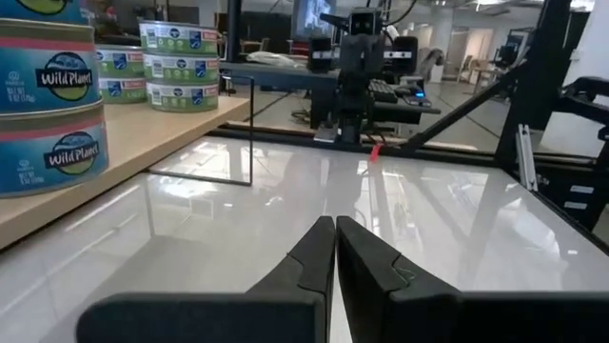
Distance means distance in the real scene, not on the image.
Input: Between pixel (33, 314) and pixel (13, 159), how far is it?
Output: Around 0.204 m
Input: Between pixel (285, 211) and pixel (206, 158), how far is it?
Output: Around 0.259 m
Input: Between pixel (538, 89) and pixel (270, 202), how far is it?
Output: Around 0.625 m
